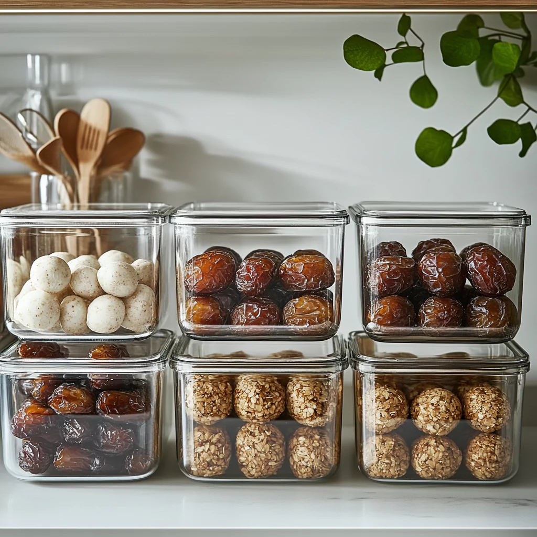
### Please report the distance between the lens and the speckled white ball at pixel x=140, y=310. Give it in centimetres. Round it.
80 centimetres

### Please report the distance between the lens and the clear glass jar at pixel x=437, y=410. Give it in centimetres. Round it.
80 centimetres

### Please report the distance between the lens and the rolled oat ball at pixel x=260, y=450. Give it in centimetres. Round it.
80 centimetres

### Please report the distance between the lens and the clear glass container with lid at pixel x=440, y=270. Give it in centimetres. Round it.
78 centimetres

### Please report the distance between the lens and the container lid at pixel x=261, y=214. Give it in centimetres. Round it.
80 centimetres

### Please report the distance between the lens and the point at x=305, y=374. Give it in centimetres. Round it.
81 centimetres

